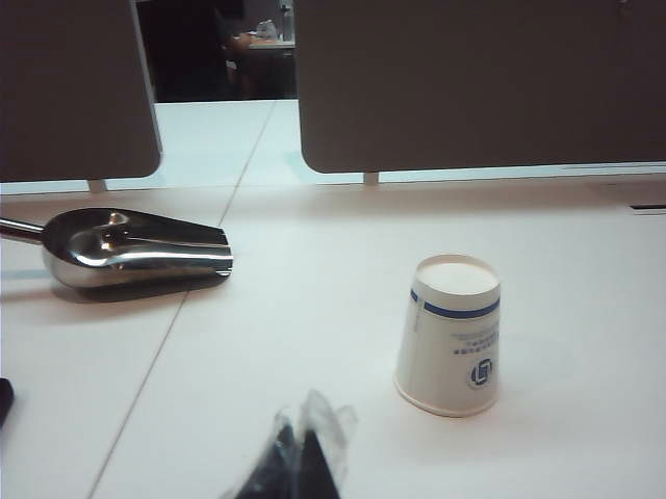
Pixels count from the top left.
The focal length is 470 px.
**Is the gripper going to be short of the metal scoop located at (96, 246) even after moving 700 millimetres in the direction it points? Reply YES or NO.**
NO.

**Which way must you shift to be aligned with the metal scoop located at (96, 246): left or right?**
Left.

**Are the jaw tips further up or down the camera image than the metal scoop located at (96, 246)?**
Down.

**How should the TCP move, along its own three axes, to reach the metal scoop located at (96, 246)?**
233 millimetres to the left, 141 millimetres down, 339 millimetres forward.

